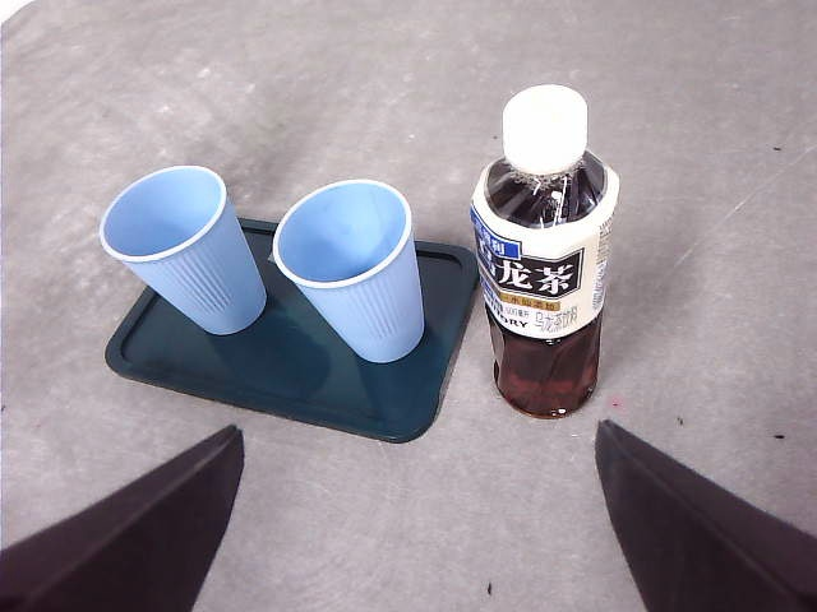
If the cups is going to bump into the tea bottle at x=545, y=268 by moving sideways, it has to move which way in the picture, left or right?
right
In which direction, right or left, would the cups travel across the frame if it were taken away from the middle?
left
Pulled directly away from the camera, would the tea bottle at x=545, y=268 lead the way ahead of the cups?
no
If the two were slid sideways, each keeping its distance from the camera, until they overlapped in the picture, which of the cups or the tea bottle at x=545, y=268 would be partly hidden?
the cups
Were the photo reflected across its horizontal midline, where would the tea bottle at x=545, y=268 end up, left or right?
right
